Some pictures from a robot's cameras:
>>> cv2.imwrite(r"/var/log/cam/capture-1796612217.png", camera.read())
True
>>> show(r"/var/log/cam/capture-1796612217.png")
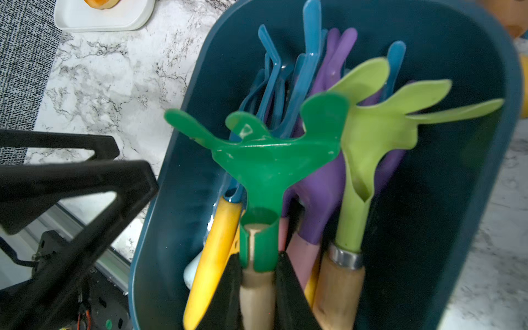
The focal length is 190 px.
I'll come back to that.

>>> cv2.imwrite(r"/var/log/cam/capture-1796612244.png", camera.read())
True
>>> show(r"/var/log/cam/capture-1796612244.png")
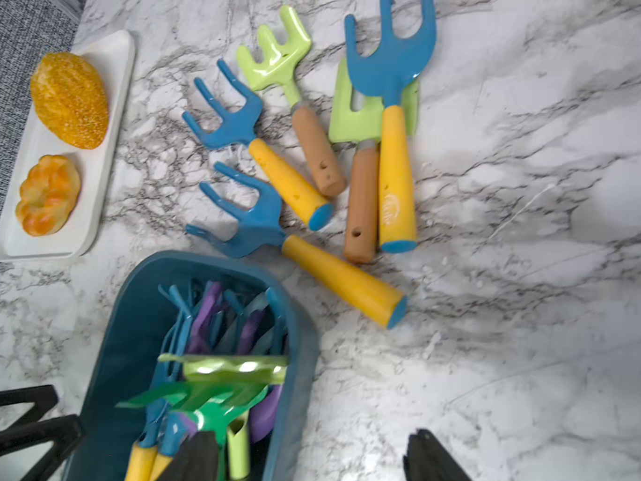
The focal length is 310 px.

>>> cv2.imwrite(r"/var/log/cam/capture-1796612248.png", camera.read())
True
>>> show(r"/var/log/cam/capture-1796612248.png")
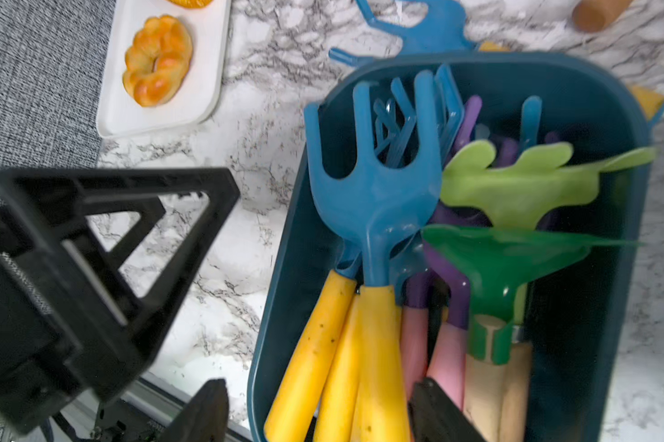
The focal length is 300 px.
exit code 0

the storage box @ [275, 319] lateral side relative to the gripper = Left
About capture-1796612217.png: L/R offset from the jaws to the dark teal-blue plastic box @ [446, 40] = 0.10 m to the right
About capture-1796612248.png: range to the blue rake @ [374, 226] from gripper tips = 0.08 m
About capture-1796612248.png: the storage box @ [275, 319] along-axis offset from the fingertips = 0.09 m
